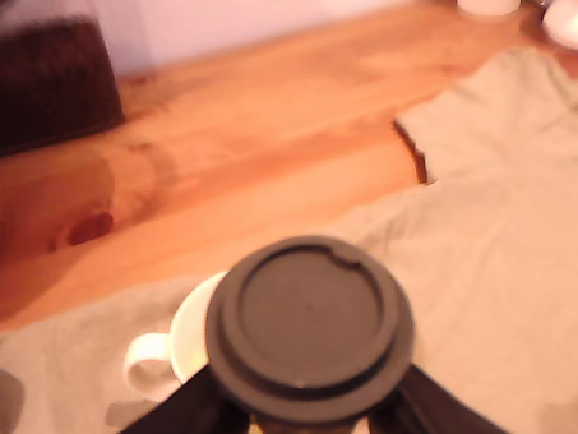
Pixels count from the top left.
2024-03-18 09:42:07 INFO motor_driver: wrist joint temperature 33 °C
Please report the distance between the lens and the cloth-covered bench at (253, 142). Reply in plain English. Somewhere near 514 millimetres.
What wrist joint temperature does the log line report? The log line reports 33 °C.
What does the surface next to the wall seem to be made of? It seems to be made of wood.
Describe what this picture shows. A round, dark grey lid is held in front of the camera above a wooden surface partly covered by a beige cloth, with a white handled cup just behind it.
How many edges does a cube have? Twelve edges
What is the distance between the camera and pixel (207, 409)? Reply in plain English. Maybe 93 millimetres.
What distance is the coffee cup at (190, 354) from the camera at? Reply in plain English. Maybe 272 millimetres.
